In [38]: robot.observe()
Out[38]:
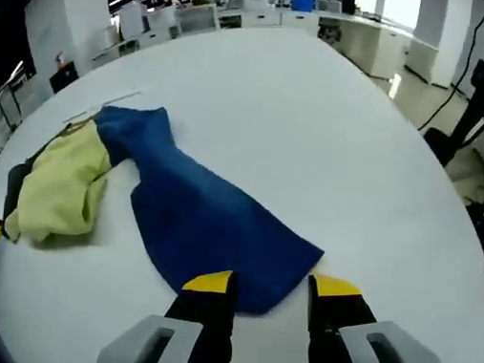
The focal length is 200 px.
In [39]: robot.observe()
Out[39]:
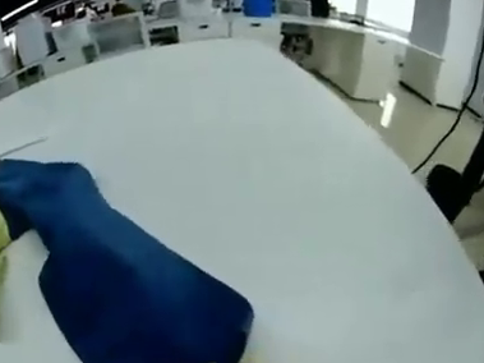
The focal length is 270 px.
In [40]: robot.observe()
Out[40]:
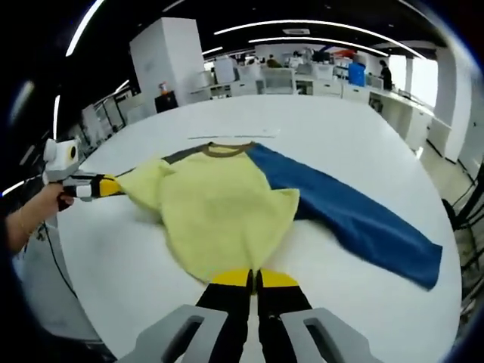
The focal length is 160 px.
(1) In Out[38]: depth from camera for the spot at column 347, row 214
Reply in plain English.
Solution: Depth: 13.1 cm.
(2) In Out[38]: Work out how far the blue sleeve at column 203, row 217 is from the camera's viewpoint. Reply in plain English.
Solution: It's roughly 13.9 cm from the lens.
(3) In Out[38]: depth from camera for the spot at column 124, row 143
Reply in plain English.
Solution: About 20.0 cm from the camera.
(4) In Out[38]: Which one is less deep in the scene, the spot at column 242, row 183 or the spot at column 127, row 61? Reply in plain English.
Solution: The spot at column 242, row 183, by the look of it.
